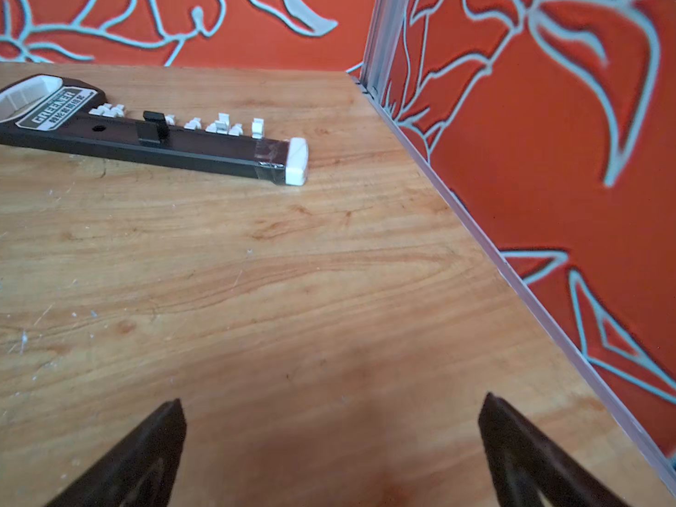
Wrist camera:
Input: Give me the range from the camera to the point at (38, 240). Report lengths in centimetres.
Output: 19.4 centimetres
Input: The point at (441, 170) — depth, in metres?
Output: 0.404 metres
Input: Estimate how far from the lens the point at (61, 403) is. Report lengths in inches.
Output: 5.7 inches
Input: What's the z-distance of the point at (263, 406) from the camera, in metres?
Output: 0.160 metres
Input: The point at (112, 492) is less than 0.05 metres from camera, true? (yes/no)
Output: no
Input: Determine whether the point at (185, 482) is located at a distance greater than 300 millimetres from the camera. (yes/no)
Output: no
